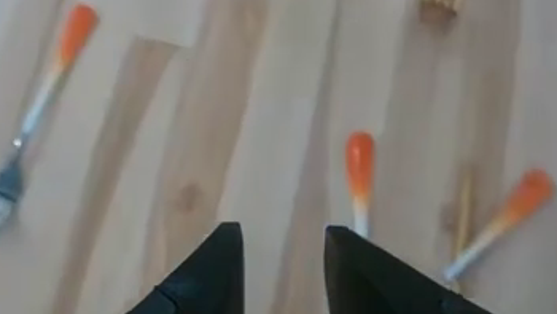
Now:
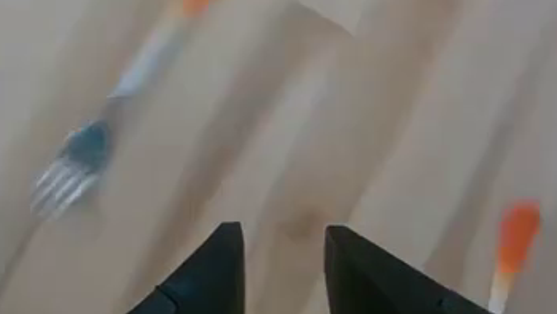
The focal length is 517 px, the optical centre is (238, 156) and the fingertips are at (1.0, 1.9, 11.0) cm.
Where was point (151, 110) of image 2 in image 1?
[49, 141]
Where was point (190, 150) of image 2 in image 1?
[86, 165]
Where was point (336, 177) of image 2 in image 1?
[205, 158]
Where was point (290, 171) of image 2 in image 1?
[168, 162]
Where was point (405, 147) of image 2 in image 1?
[252, 120]
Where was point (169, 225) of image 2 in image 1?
[82, 228]
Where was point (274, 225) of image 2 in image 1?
[164, 204]
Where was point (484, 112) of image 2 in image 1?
[306, 76]
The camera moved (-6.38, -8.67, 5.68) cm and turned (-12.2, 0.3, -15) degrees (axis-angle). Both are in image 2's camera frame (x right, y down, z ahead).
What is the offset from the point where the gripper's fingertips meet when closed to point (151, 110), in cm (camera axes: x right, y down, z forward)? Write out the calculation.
In image 1: (49, 141)
Lens distortion: small
With the camera's turn undone = (49, 141) rotated by (12.2, -0.3, 15) degrees = (64, -22)
Parallax in y = -22 − 110 = -132 px
Pixels from centre = -22 − 156 = -178 px
Depth = (focal length × move down − pixels from centre × move ahead) / parallax = (517 × (-8.67) − (-178) × 5.68) / (-132) = (-4482.39 − (-1011.04)) / (-132) = -3471.35 / (-132) = 26.3 cm
Right of the camera = (x − centre x) × depth / focal length = (151 − 238) × 26.3 / 517 = -4.4 cm
Down from the camera = (y − centre y) × depth / focal length = (110 − 156) × 26.3 / 517 = -2.3 cm
Offset = (right, down, depth) − fingertips = (-4.4, -2.3, 26.3) − (1.0, 1.9, 11.0) = (-5.4, -4.2, 15.3) cm
If I closed now, would that point be between the fingertips? no
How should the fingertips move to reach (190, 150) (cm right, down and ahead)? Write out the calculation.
In image 1: (86, 165)
Lens distortion: small
With the camera's turn undone = (86, 165) rotated by (12.2, -0.3, 15) degrees = (96, 13)
Parallax in y = 13 − 150 = -137 px
Pixels from centre = 13 − 156 = -143 px
Depth = (focal length × move down − pixels from centre × move ahead) / parallax = (517 × (-8.67) − (-143) × 5.68) / (-137) = (-4482.39 − (-812.24)) / (-137) = -3670.15 / (-137) = 26.8 cm
Right of the camera = (x − centre x) × depth / focal length = (190 − 238) × 26.8 / 517 = -2.5 cm
Down from the camera = (y − centre y) × depth / focal length = (150 − 156) × 26.8 / 517 = -0.3 cm
Offset = (right, down, depth) − fingertips = (-2.5, -0.3, 26.8) − (1.0, 1.9, 11.0) = (-3.5, -2.2, 15.8) cm
If I closed now, would that point be between the fingertips? no
